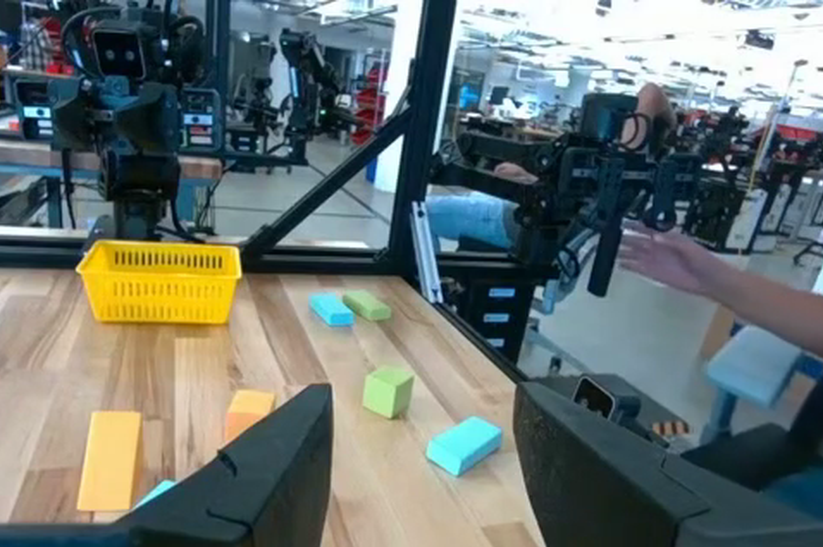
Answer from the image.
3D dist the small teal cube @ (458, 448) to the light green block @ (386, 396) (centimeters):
7.8
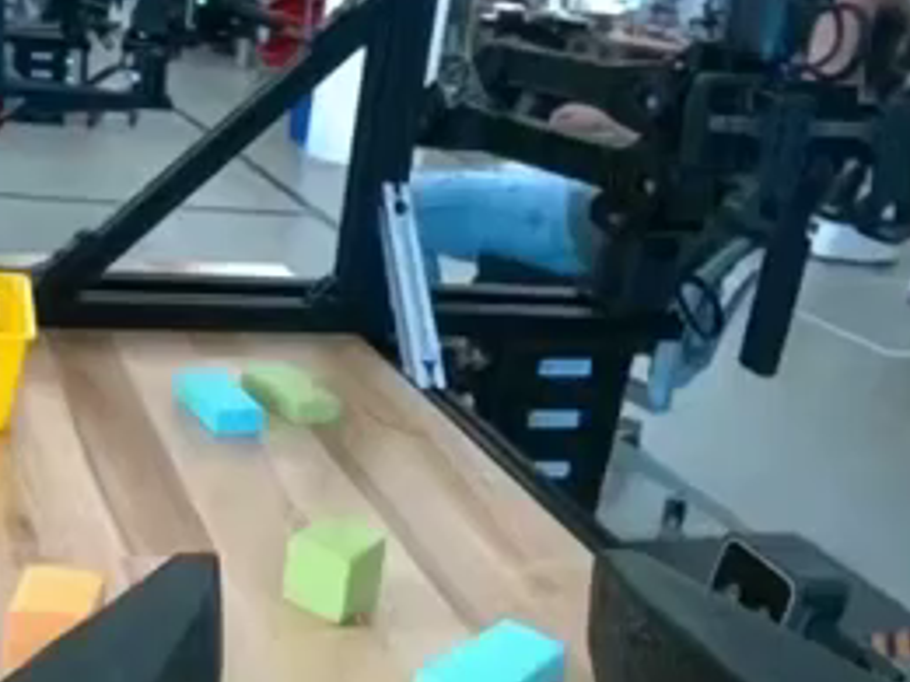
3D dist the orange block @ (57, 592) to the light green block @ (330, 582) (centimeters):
11.3
